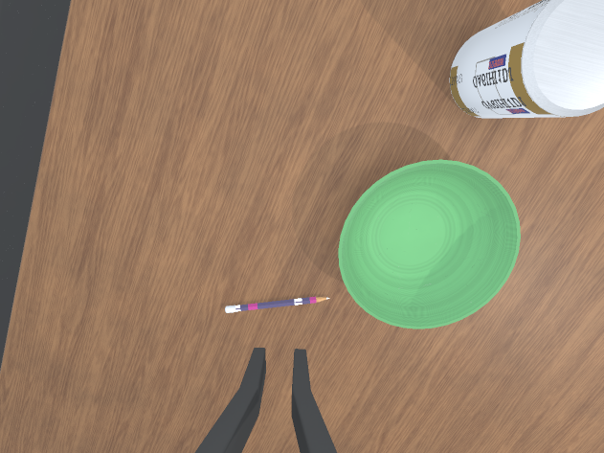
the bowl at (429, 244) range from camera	34 centimeters
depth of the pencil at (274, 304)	36 centimeters
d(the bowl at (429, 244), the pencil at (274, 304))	18 centimeters
